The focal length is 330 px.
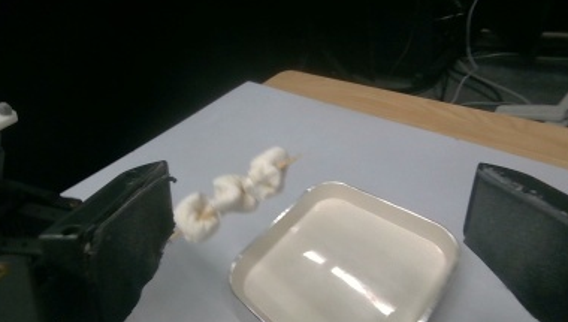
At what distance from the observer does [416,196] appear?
12.60 inches

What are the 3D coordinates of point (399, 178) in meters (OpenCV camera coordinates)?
(0.122, 0.019, 0.342)

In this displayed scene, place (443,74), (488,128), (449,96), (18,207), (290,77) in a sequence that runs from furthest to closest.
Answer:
(443,74)
(449,96)
(290,77)
(488,128)
(18,207)

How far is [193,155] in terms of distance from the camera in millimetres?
475

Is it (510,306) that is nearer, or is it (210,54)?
(510,306)

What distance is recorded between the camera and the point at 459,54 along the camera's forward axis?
5.478 feet

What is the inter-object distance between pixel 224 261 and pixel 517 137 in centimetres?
35.6

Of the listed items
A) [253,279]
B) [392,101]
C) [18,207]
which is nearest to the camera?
[18,207]

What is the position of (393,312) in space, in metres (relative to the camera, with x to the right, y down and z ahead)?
(0.081, 0.112, 0.240)

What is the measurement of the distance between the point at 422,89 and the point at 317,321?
62.03 inches

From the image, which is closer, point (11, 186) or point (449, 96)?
point (11, 186)

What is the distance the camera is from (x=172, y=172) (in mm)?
451

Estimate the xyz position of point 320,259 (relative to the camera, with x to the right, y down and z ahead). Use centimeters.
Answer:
(3.2, 8.8, 28.9)

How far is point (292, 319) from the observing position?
0.253 metres

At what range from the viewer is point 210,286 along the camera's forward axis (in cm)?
29.7

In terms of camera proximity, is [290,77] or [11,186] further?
[290,77]

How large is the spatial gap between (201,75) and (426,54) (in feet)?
3.484

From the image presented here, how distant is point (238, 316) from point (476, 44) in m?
1.966

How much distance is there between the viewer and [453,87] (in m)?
1.568

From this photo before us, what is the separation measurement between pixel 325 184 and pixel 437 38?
145.2 cm

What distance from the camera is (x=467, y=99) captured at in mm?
1468

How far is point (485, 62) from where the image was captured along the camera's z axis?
5.499 feet

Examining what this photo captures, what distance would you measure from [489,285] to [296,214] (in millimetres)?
169
